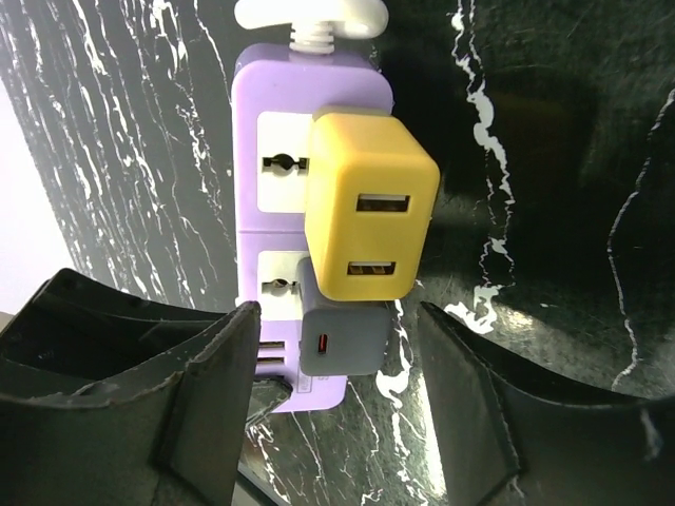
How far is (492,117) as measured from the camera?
12.6 cm

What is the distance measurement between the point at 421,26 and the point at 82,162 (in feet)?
1.465

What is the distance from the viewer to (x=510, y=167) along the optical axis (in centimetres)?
12.8

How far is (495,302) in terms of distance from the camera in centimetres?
14.8

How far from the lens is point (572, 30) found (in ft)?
0.344

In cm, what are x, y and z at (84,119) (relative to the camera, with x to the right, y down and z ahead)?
(-24.9, -13.4, 39.5)

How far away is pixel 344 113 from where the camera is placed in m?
0.116

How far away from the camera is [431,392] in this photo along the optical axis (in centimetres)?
12.0

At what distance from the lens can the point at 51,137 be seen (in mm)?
510

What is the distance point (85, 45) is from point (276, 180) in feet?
1.019

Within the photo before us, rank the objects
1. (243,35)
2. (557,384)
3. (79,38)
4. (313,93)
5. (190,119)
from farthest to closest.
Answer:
(79,38)
(190,119)
(243,35)
(313,93)
(557,384)

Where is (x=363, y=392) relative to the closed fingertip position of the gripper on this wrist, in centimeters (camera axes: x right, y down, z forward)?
(1.3, 5.4, 7.5)

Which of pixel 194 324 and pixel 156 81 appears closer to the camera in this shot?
pixel 194 324

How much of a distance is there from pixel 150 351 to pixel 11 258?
2.043ft

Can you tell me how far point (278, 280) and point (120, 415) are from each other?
104mm

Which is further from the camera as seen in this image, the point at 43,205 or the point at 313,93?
the point at 43,205

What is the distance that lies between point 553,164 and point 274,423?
28.0 centimetres

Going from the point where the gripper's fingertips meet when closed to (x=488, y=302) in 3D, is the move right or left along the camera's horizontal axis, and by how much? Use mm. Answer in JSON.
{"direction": "right", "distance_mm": 55}

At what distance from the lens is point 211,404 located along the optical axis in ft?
0.303

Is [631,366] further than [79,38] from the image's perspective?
No

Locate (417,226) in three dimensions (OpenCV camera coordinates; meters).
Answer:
(0.019, -0.008, 0.102)

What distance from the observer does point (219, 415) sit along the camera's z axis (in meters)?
0.098

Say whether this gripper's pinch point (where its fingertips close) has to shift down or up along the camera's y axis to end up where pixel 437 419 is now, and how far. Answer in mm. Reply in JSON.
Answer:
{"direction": "down", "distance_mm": 25}

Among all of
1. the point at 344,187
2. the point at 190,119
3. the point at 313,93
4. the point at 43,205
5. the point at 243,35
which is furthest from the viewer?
the point at 43,205

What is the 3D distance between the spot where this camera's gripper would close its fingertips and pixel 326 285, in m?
0.042

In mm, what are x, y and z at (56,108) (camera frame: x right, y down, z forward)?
(-316, -166, 452)

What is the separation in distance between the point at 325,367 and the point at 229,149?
150 millimetres
